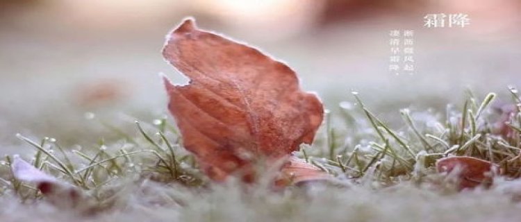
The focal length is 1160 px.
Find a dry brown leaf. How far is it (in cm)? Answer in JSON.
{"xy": [236, 103], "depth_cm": 40.2}
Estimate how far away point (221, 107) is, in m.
0.400
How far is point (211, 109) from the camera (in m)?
0.399
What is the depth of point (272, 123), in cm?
40.3
